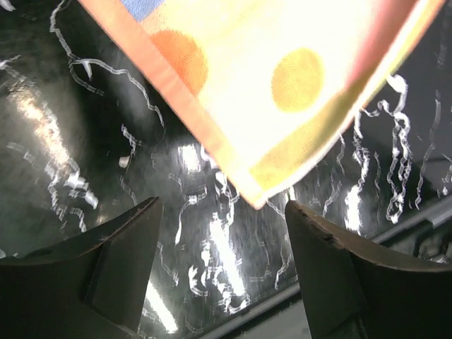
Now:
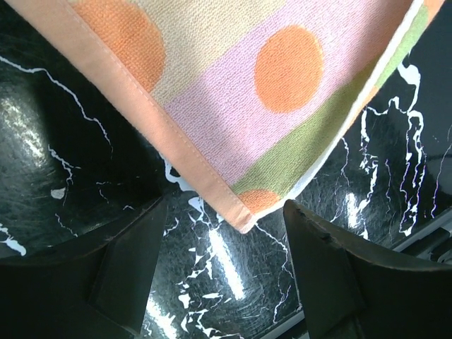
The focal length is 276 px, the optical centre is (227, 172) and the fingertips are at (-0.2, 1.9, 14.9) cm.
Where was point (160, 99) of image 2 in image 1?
[203, 101]
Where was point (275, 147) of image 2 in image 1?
[284, 139]
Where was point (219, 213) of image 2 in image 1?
[238, 189]
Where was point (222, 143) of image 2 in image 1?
[245, 135]
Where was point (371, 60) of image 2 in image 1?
[364, 73]
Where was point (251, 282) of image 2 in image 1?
[258, 248]
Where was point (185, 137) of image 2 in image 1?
[219, 129]
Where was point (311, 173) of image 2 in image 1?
[313, 160]
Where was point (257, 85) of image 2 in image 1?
[273, 93]
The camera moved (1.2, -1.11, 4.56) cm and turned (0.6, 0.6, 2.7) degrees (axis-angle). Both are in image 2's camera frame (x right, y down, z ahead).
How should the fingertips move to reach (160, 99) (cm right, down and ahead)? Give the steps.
In image 1: (203, 101)
Lens distortion: small
With the camera's turn undone = (203, 101) rotated by (-0.6, -0.6, -2.7) degrees = (197, 105)
Parallax in x = 197 - 160 = 37 px
Pixels from centre = 197 - 227 = -30 px
Depth = (focal length * move right - pixels from centre * move ahead) / parallax = (276 * 1.2 - (-30) * 4.56) / 37 = (331.2 - (-136.8)) / 37 = 468 / 37 = 12.6 cm
Right of the camera = (x - centre x) * depth / focal length = (160 - 227) * 12.6 / 276 = -3.1 cm
Down from the camera = (y - centre y) * depth / focal length = (99 - 172) * 12.6 / 276 = -3.3 cm
From the fingertips = (right, down, depth) - fingertips = (-3.1, -3.3, 12.6) - (-0.2, 1.9, 14.9) = (-2.9, -5.2, -2.3) cm
Between the fingers? no
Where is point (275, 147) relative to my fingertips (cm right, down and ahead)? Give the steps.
In image 1: (284, 139)
Lens distortion: small
With the camera's turn undone = (284, 139) rotated by (-0.6, -0.6, -2.7) degrees = (279, 139)
Parallax in y = 139 - 147 = -8 px, too small to triangulate
Depth by eye ~ 15.7 cm
Right of the camera = (x - centre x) * depth / focal length = (275 - 227) * 15.7 / 276 = 2.7 cm
Down from the camera = (y - centre y) * depth / focal length = (147 - 172) * 15.7 / 276 = -1.4 cm
From the fingertips = (right, down, depth) - fingertips = (2.7, -1.4, 15.7) - (-0.2, 1.9, 14.9) = (2.9, -3.3, 0.8) cm
Between the fingers? no
